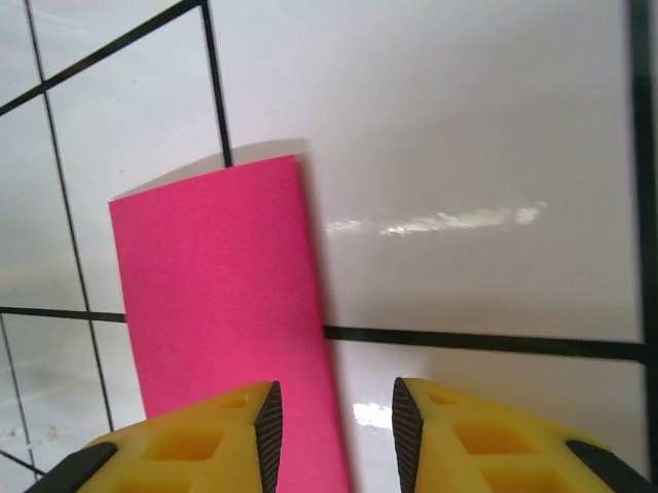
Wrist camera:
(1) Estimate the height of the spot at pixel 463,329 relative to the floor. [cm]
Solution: 0.0
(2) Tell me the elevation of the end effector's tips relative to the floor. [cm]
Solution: 1.8
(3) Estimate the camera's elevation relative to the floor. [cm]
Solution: 9.1
